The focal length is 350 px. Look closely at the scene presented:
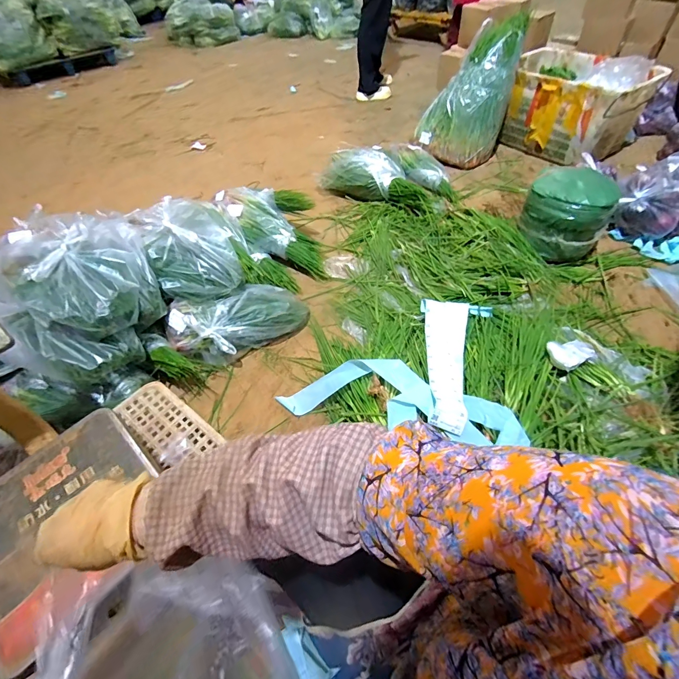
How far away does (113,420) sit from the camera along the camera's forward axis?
71.9cm

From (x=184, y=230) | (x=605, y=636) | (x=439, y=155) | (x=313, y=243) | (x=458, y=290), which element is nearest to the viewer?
(x=605, y=636)

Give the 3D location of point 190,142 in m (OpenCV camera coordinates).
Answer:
(-0.913, -1.206, 2.149)

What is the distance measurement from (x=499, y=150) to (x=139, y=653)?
7.958ft

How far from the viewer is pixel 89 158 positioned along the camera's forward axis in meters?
2.05

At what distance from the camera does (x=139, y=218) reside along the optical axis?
111.4 cm

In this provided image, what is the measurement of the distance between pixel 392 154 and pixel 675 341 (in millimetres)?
1429

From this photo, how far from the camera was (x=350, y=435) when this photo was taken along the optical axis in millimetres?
291

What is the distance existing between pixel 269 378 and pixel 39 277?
24.35 inches

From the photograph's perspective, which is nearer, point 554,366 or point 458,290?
point 554,366

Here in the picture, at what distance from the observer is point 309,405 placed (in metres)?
1.00

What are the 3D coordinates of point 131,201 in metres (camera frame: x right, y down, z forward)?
(-1.056, -0.698, 1.779)

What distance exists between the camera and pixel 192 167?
6.437ft

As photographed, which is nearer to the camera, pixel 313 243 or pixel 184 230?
pixel 184 230

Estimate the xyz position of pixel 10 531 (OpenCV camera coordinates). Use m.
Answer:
(-0.562, 0.329, 0.599)

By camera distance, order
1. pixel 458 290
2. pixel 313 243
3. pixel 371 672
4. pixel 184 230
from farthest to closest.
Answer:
pixel 313 243, pixel 458 290, pixel 184 230, pixel 371 672

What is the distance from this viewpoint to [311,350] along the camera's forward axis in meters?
1.15

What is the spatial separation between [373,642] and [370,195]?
156.4cm

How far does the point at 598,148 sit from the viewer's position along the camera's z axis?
1.75 metres

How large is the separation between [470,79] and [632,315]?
1.29 meters

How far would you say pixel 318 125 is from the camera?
7.305 feet

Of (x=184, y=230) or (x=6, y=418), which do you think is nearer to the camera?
(x=6, y=418)

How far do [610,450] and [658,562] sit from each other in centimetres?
72.2
